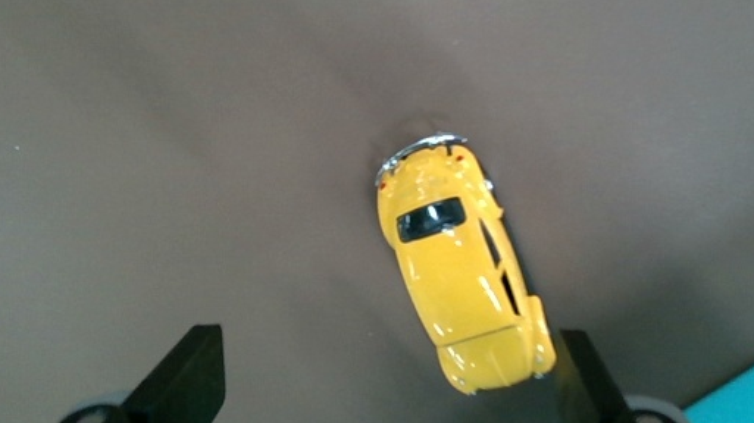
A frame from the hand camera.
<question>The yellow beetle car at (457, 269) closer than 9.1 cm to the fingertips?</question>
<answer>Yep</answer>
